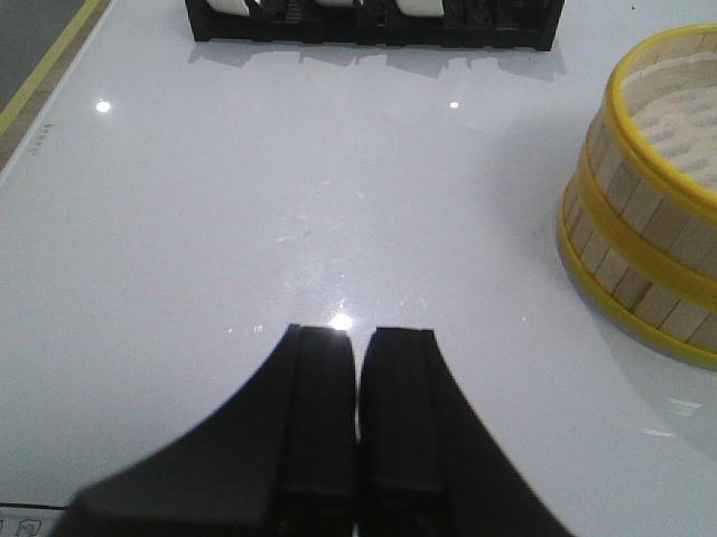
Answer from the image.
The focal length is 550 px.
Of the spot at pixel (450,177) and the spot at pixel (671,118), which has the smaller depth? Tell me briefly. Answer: Closer: the spot at pixel (671,118)
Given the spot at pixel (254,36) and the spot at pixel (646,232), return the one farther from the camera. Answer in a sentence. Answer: The spot at pixel (254,36), it's more distant.
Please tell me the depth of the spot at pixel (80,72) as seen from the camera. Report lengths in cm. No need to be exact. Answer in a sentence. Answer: The camera is 59 centimeters from the spot at pixel (80,72).
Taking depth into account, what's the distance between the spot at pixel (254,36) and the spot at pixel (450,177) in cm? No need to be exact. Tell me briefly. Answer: 30 centimeters
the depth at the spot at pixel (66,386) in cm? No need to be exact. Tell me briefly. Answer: About 37 centimeters from the camera.
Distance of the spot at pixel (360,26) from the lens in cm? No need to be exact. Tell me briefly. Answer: About 61 centimeters from the camera.
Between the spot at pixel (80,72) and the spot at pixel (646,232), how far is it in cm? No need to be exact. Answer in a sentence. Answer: I get 57 centimeters.
